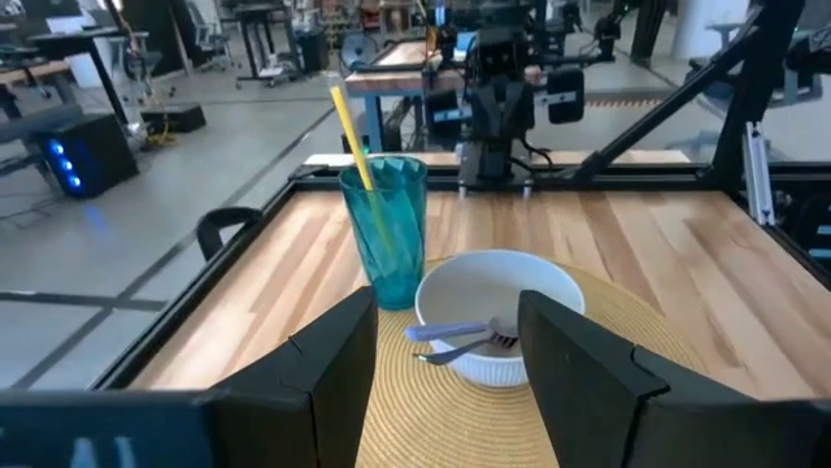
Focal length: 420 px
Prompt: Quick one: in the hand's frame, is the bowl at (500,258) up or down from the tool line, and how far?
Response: The gripper should go 12.2 cm down.

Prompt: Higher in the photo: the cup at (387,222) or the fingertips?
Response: In the photo, the cup at (387,222) appears higher than the fingertips.

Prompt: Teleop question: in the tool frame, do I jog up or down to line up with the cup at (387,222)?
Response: It's down in the gripper's frame.

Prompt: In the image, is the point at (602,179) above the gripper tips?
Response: Yes.

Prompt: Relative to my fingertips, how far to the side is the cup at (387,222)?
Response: About 4.3 cm to the left.

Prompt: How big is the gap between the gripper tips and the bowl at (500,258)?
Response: About 35.7 cm straight-line.

